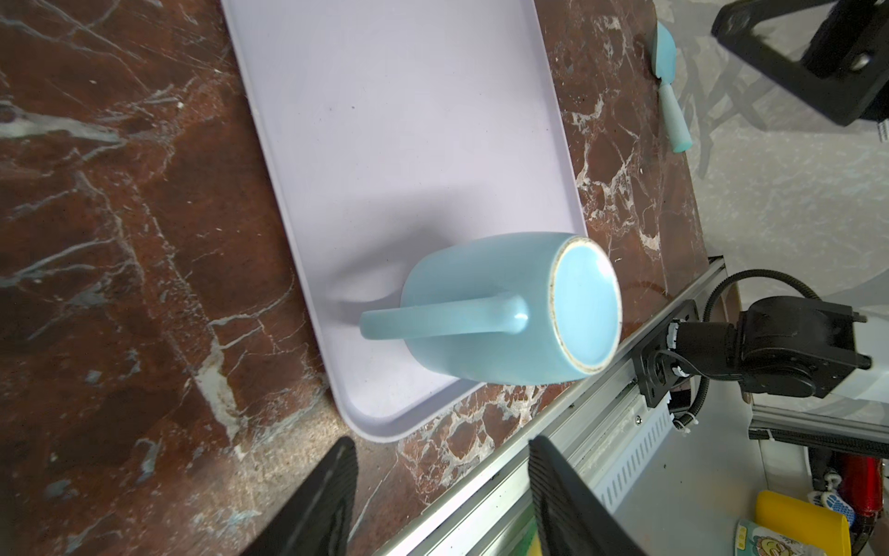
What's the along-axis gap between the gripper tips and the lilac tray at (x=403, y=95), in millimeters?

188 millimeters

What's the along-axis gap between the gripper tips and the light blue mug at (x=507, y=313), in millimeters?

46 millimeters

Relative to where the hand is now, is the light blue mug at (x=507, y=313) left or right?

Right

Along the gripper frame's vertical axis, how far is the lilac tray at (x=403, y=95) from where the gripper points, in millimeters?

Up by 96 millimeters

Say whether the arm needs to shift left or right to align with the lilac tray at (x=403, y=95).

Left

